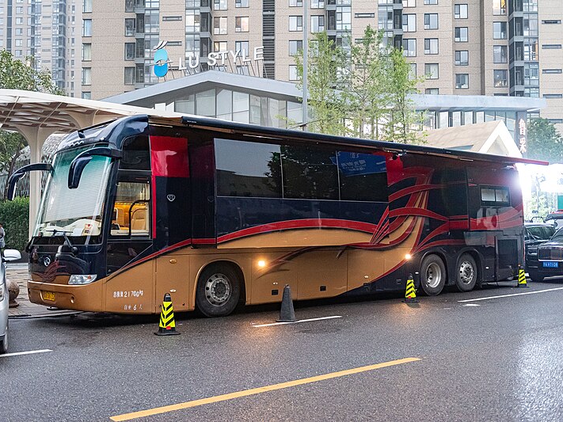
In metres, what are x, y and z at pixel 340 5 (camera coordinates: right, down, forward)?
(5.81, -20.44, 65.84)

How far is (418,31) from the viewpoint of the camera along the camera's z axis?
69.0 metres

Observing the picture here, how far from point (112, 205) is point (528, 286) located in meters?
12.8

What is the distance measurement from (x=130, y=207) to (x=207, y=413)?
231 inches

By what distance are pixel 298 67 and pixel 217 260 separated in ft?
64.8

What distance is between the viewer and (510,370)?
7.36 meters

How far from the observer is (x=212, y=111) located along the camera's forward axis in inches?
1649

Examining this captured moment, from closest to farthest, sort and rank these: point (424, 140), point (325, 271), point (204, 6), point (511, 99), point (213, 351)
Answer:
point (213, 351) < point (325, 271) < point (424, 140) < point (511, 99) < point (204, 6)

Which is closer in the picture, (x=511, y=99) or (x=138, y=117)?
(x=138, y=117)

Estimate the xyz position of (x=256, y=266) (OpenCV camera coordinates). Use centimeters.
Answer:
(-46, 104, 1240)

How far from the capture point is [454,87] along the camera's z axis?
75177 mm

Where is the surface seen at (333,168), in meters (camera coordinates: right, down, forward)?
(1.05, -0.86, 13.29)

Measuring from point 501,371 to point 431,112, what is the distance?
44.2 meters

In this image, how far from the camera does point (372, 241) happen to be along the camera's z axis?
46.5 ft

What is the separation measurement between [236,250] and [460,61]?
230ft

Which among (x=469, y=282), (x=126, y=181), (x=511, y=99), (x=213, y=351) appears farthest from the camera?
(x=511, y=99)

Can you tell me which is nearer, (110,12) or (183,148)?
(183,148)

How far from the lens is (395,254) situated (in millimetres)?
15009

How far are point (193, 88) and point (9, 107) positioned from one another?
22899 mm

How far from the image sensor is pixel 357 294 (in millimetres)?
14362

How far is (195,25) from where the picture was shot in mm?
65192

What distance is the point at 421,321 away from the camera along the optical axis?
11420mm
